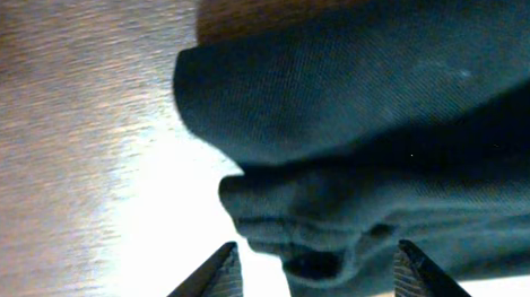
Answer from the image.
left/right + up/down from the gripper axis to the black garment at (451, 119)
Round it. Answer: right: 4 cm / up: 3 cm
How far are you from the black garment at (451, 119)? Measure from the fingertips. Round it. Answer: 5 cm
